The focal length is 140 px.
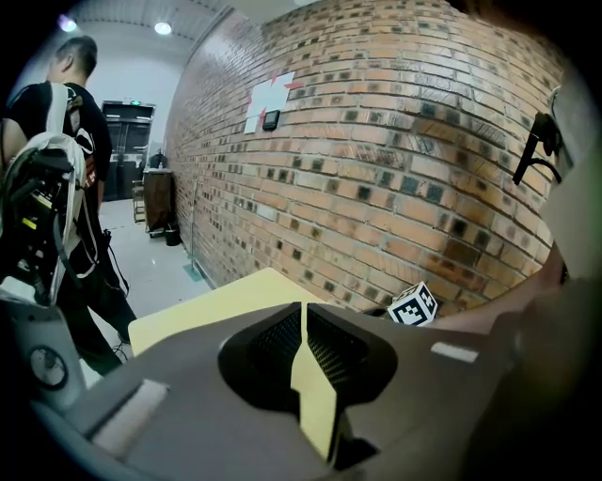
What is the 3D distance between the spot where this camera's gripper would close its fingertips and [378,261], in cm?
38.7

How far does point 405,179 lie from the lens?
1.101ft

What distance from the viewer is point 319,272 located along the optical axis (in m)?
0.547

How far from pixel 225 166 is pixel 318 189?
68.6cm

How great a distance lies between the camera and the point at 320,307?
0.098 meters

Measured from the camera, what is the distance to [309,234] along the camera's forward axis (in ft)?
1.772

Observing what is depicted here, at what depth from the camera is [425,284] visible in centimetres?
34.4

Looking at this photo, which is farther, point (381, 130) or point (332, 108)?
point (332, 108)

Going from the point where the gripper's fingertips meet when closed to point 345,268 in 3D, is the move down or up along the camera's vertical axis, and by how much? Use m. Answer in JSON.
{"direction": "down", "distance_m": 0.061}

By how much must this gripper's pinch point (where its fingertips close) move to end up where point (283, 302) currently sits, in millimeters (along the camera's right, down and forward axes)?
(-84, 200, 392)

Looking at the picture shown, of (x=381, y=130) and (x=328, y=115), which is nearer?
(x=381, y=130)

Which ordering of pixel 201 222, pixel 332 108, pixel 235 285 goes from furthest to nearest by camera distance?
1. pixel 201 222
2. pixel 235 285
3. pixel 332 108

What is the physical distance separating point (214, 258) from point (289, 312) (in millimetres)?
1242

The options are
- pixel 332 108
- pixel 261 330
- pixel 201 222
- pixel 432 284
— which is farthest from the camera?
pixel 201 222

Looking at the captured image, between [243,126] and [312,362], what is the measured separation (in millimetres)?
1089

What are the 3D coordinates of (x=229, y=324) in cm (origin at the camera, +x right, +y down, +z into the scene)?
(-4.3, 5.2, 7.0)

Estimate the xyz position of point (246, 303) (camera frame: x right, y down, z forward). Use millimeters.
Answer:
(-199, 238, 449)

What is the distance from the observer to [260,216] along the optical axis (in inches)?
26.56

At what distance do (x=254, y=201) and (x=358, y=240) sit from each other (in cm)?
52.3

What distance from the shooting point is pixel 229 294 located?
18.10 inches

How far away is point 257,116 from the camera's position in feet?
1.891

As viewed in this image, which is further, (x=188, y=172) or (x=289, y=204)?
(x=188, y=172)

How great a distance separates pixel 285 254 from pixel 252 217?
0.269m

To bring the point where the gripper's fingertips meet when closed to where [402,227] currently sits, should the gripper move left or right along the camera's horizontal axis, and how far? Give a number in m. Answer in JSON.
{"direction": "right", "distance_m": 0.278}

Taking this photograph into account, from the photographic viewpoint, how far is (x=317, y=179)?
1.585 ft

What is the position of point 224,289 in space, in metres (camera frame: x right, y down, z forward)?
(-0.298, 0.203, 0.474)

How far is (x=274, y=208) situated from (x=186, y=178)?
4.800ft
